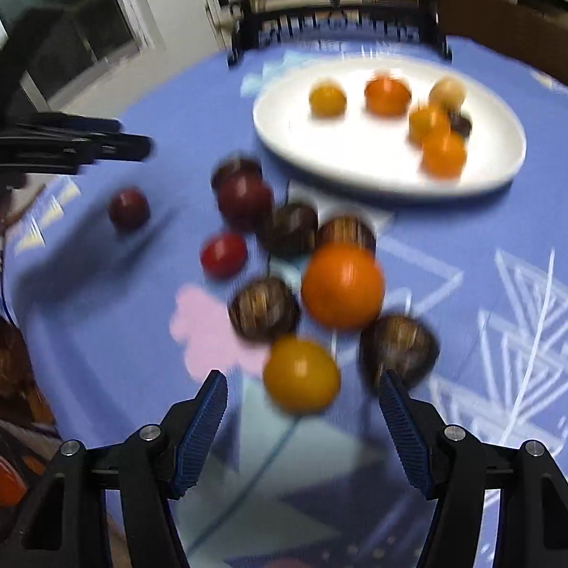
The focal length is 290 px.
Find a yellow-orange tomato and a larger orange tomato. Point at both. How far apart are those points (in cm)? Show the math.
Yellow-orange tomato: at (301, 374), depth ≈ 13.0 cm
Larger orange tomato: at (343, 285), depth ≈ 13.6 cm
Gap across the image ≈ 4.5 cm
Depth gap = 13.6 - 13.0 = 0.6 cm
Total distance = sqrt(gap across the image^2 + depth gap^2) = sqrt(4.5^2 + 0.6^2) = 4.5 cm
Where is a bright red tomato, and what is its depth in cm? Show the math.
Location: (224, 255)
Edge pixels: (200, 263), (247, 249)
Span in pixels = sqrt((247 - 200)^2 + (263 - 249)^2) = 49 px
Actual span ≈ 3.1 cm
Distance from the camera = focal length * actual span / span in pixels = 290 * 3.1 / 49 = 18.3 cm
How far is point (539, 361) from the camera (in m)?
0.137
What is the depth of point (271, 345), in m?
0.167
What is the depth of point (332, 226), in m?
0.175
